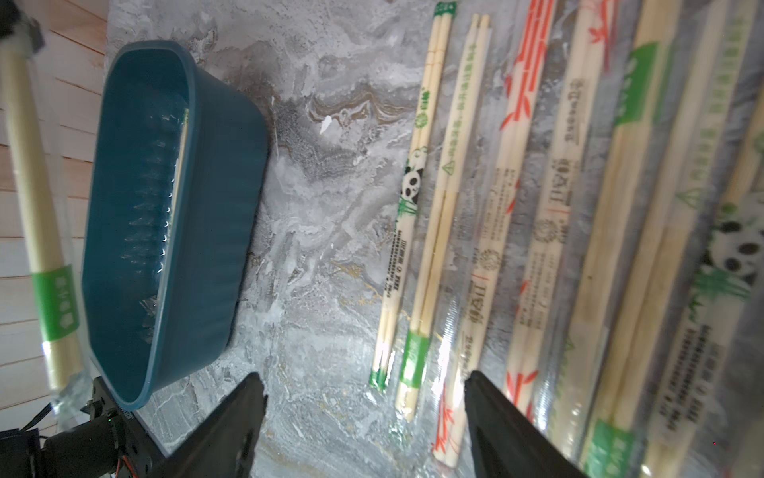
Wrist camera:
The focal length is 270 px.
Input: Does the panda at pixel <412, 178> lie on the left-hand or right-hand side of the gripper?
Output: Easy: right.
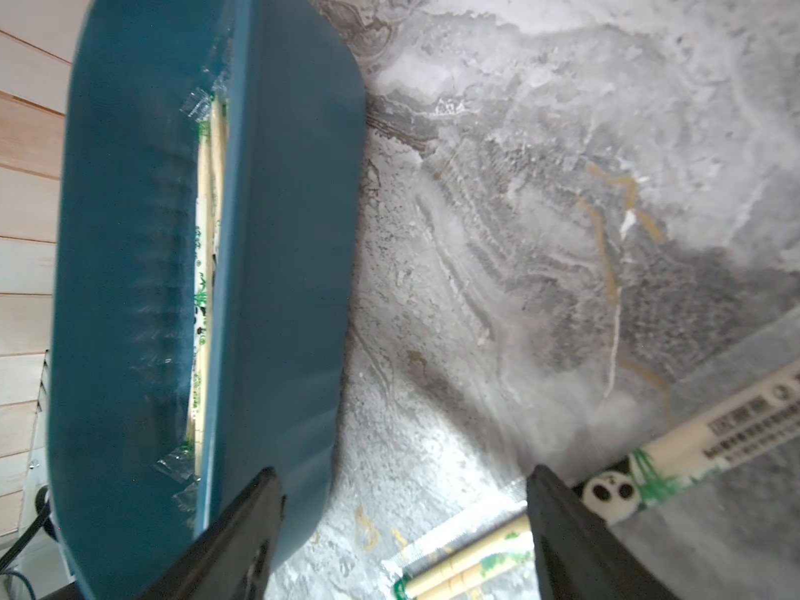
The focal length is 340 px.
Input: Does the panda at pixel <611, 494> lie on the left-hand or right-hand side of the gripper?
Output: Easy: right.
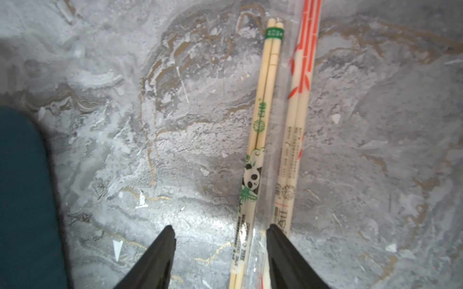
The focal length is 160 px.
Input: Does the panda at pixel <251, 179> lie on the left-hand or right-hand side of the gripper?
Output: Easy: right.
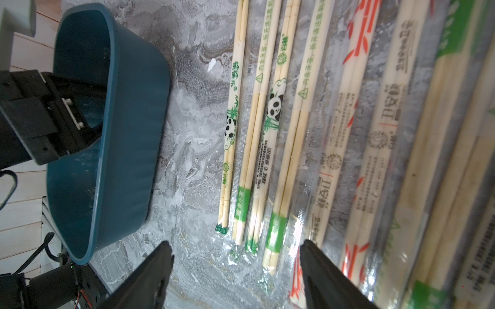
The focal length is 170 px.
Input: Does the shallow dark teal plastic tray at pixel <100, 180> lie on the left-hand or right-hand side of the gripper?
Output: Easy: left.
